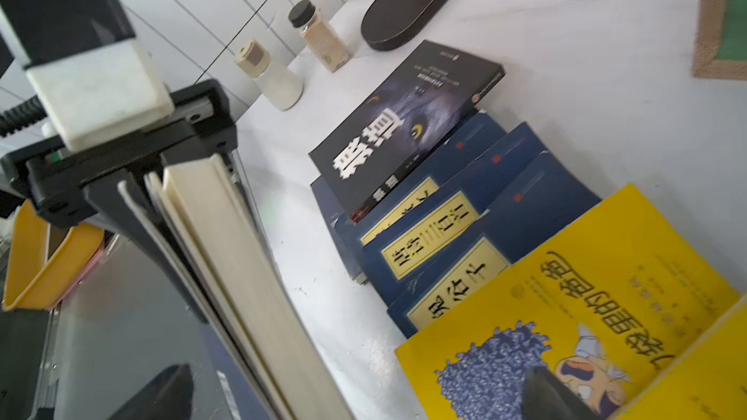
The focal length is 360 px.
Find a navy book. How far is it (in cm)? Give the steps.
Position in the image: (546, 198)
Edges: (388, 310), (573, 176)
Apparent size = √((573 - 388)² + (310 - 176)²) = 228 px
Actual size ≈ 18.1 cm
Depth = focal length × actual size / apparent size = 360 × 18.1 / 228 = 28.6 cm
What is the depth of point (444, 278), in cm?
30.4
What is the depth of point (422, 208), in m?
0.336
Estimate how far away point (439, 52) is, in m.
0.433
